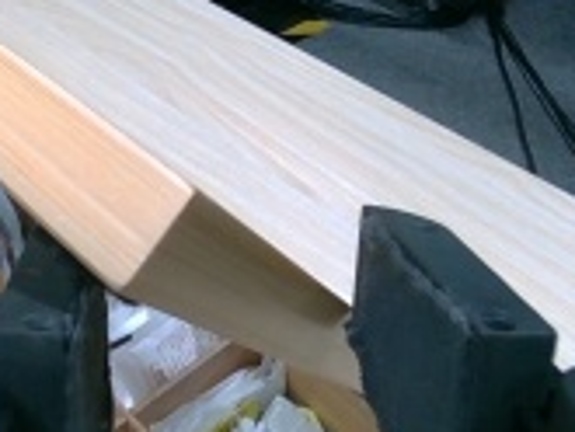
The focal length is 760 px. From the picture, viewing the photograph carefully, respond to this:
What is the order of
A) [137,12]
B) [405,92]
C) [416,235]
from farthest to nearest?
[405,92]
[137,12]
[416,235]

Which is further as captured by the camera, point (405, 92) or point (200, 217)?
point (405, 92)

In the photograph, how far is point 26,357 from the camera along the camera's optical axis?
0.065m

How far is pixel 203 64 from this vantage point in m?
0.550

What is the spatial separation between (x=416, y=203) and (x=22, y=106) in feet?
1.320

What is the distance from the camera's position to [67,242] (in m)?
0.070

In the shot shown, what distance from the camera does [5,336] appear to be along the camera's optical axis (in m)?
0.065

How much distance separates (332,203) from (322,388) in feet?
0.602

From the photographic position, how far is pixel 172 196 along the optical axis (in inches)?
2.71

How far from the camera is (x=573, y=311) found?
41.9cm

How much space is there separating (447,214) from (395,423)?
1.261 ft

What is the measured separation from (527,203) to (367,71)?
4.114 ft

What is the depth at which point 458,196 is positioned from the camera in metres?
0.474

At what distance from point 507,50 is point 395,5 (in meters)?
0.276

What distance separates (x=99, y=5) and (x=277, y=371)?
40.7 centimetres

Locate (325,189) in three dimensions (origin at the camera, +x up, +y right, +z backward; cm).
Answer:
(1.6, 2.1, -46.6)

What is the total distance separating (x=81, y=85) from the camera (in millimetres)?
518

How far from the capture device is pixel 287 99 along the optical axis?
52.9 cm

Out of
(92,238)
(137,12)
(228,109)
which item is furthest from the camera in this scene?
(137,12)

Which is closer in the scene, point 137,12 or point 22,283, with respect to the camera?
point 22,283

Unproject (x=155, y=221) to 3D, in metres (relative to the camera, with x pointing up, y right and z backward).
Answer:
(0.000, -0.012, -0.068)

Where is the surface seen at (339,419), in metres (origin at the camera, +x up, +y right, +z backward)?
(-0.077, 0.018, -0.292)

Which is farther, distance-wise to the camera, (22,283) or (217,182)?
(217,182)
